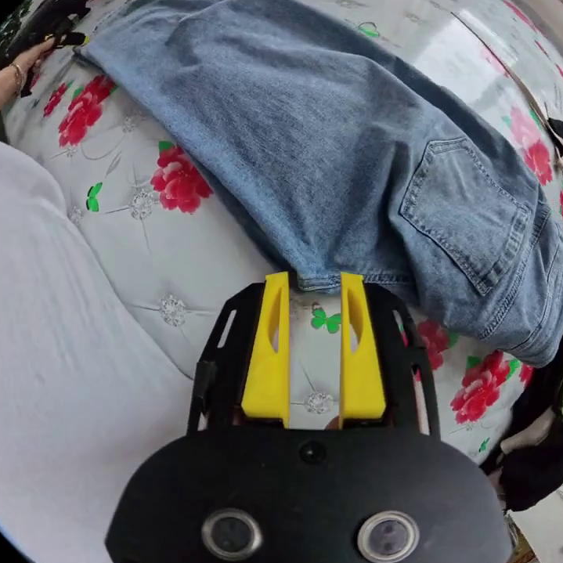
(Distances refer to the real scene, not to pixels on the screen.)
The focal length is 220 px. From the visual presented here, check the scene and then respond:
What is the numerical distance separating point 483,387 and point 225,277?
0.454 m

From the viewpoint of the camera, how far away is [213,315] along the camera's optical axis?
0.235 metres

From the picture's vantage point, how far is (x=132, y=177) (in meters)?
0.219

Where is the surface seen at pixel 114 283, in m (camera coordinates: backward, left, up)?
(-0.235, 0.211, -0.002)

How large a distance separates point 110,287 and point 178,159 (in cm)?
17.8

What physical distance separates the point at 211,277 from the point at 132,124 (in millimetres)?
239

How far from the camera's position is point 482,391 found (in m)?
0.256

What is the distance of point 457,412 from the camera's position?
0.854ft

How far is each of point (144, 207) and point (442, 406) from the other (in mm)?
503

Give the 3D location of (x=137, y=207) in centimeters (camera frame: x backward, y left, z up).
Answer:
(-22.3, 17.2, 8.6)

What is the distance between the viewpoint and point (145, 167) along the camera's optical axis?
0.218 metres

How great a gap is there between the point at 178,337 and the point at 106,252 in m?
0.144

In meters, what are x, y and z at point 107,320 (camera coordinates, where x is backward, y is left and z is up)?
(-0.241, 0.232, -0.051)

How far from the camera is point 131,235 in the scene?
8.94 inches

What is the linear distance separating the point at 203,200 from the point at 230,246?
5.9cm

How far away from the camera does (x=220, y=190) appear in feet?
0.697

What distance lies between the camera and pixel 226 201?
219 mm

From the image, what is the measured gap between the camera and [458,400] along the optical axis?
25.7 cm
